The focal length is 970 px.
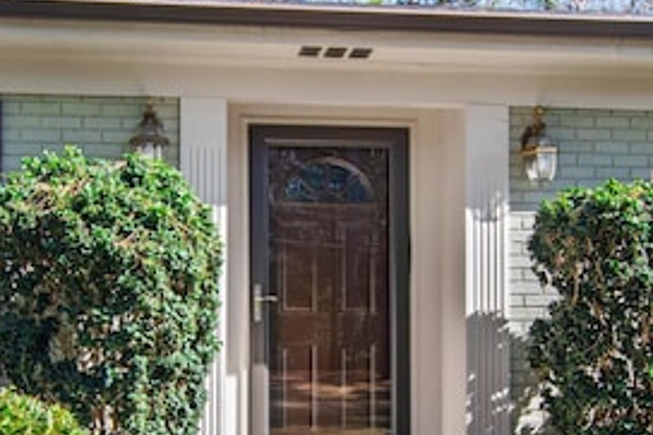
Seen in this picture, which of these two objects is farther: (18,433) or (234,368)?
(234,368)

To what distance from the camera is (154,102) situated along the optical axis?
5.27 meters

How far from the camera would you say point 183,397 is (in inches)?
167

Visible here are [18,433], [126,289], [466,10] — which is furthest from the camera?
[466,10]

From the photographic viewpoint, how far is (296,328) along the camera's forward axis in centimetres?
565

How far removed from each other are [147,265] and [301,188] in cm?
184

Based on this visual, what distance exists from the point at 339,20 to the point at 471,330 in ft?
5.90

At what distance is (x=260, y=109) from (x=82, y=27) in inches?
45.3

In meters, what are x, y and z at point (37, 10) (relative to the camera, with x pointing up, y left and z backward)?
(0.97, 1.38, -4.70)

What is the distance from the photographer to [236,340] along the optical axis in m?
5.44

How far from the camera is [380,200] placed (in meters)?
5.85

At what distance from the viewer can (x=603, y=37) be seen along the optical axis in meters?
5.14

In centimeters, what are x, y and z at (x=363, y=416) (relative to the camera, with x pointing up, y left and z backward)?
(-119, -22, -569)

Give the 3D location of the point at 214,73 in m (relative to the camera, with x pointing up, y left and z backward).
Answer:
(0.76, 0.60, -5.31)

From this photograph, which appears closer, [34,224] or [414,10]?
[34,224]

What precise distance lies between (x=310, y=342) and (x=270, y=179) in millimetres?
986

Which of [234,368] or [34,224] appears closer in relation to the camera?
[34,224]

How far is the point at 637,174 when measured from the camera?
5608 mm

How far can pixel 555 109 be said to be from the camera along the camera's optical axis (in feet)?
18.4

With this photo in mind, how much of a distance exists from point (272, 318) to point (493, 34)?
1975mm

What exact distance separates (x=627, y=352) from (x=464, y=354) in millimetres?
1143

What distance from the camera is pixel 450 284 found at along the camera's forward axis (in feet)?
18.1

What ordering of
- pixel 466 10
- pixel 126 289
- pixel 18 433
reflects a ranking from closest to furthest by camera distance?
1. pixel 18 433
2. pixel 126 289
3. pixel 466 10
